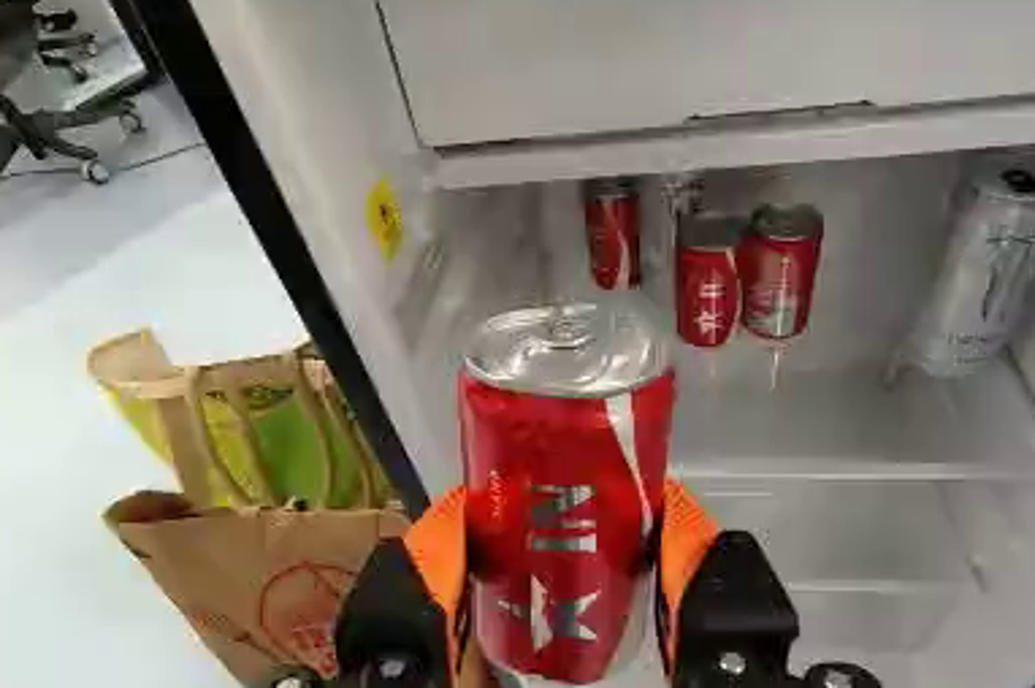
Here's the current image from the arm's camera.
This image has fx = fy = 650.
Which of the red can located at (708, 293) and the leaning silver can located at (990, 269) is at the greater distance from the camera? red can
How long would the leaning silver can located at (990, 269) be if I held it up to a ruler (centimeters)? Digits only. 15.5
